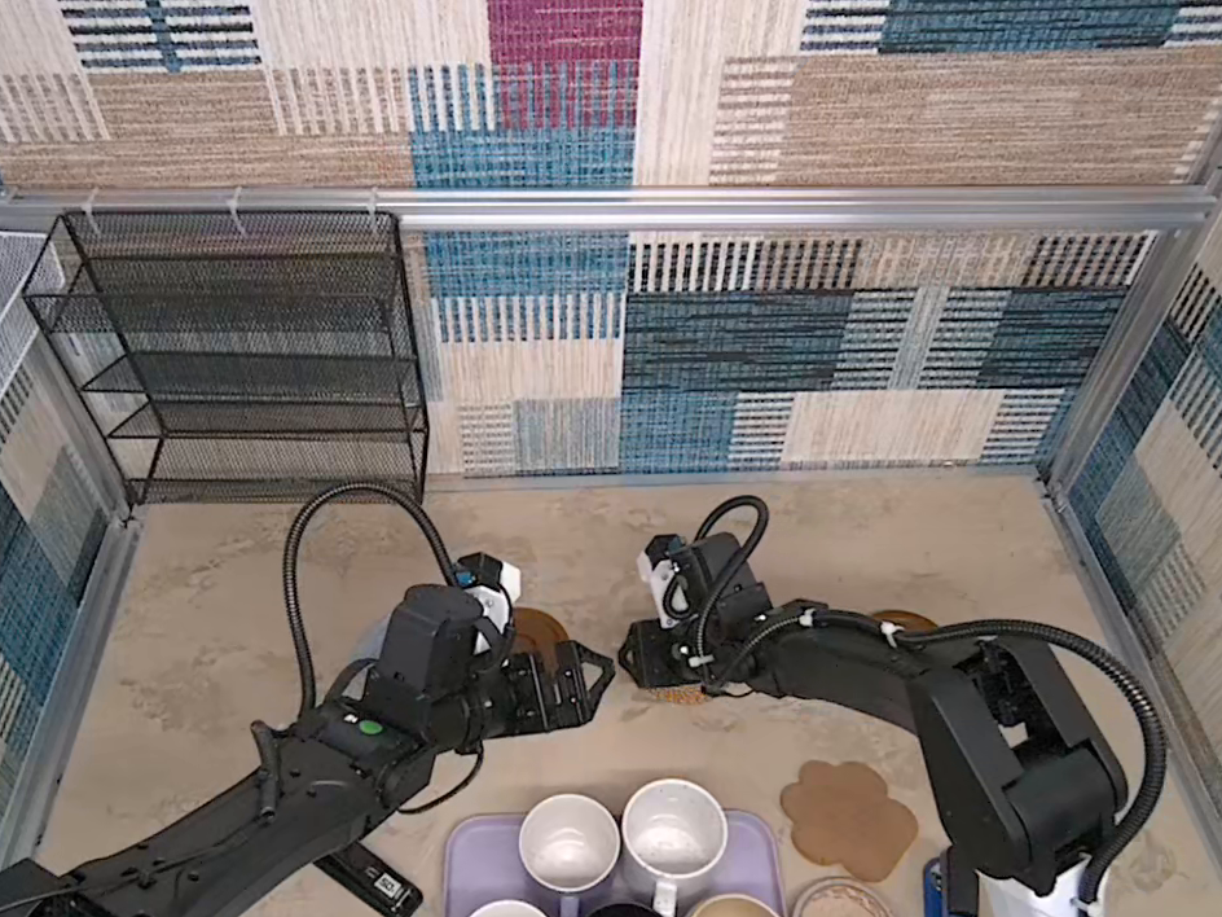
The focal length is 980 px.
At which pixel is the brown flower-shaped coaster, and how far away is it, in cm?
(843, 815), 93.4 cm
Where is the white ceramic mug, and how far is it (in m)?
(676, 833), 0.911 m
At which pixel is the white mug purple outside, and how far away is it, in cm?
(570, 845), 90.0 cm
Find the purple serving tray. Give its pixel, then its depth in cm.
(483, 858), 91.3 cm
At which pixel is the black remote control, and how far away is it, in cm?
(385, 891), 86.3 cm
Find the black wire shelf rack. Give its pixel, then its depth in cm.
(224, 354), 111.3 cm
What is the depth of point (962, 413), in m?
1.21
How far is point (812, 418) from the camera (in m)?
1.21
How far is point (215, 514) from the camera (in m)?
1.22
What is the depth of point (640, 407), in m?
1.19
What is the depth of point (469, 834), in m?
0.93
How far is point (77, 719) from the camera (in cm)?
104.4
